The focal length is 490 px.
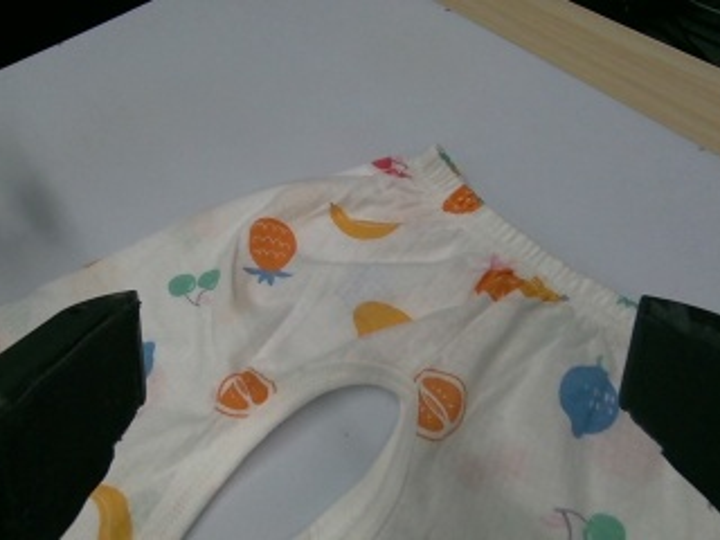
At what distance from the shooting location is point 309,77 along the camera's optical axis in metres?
0.343

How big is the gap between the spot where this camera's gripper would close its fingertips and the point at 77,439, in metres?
0.065

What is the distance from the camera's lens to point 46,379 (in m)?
0.059

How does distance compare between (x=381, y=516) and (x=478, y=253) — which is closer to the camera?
(x=381, y=516)

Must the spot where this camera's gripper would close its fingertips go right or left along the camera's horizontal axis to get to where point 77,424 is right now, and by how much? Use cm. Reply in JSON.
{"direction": "left", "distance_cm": 4.2}

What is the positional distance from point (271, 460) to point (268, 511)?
0.78 inches

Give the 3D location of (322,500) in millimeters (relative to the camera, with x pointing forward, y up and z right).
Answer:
(193, -92, -15)

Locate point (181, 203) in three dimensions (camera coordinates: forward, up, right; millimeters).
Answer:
(287, 40, -107)

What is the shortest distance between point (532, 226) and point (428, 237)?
0.055 meters

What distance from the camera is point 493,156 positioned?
287 mm

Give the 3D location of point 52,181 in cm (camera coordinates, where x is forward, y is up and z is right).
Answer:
(30.7, 5.8, -20.1)

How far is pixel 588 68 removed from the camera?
1.172 feet

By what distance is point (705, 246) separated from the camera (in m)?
0.243

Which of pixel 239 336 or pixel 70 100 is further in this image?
pixel 70 100

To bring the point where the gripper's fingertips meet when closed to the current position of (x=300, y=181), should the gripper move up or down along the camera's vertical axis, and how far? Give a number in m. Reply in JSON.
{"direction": "up", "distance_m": 0.057}

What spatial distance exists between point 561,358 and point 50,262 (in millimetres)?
272

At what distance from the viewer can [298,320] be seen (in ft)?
0.766

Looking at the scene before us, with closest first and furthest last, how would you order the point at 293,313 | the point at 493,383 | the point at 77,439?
the point at 77,439 < the point at 493,383 < the point at 293,313

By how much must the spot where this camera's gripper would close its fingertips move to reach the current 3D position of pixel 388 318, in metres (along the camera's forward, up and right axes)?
(0.116, -0.016, 0.010)

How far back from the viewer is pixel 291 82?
1.119 ft

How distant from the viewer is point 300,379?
208 mm

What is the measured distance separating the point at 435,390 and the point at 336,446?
0.048 meters

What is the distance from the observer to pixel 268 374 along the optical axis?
0.701 feet

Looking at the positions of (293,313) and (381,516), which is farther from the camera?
(293,313)

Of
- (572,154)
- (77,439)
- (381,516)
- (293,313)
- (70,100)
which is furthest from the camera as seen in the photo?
(70,100)

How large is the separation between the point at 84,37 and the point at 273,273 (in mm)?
312

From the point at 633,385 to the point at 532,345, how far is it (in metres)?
0.128
